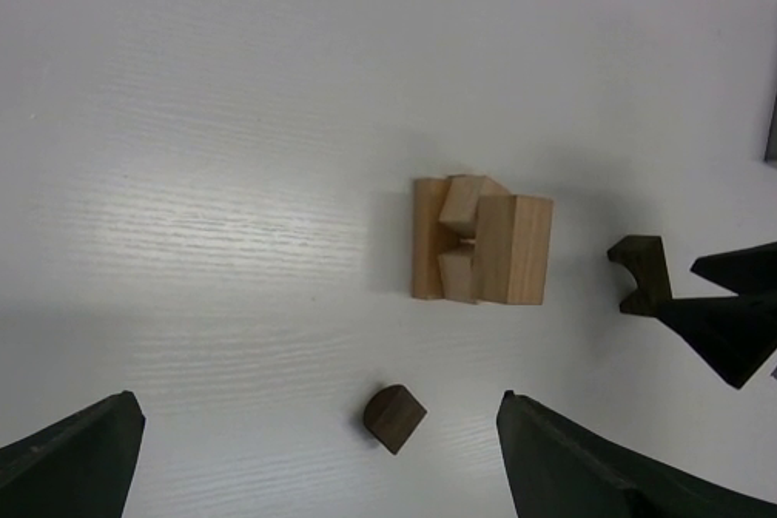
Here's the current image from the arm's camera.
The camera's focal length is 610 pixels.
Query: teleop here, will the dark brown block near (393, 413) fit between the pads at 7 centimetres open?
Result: Yes.
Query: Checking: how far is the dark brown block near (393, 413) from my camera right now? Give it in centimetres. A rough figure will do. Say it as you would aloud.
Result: Thirty-seven centimetres.
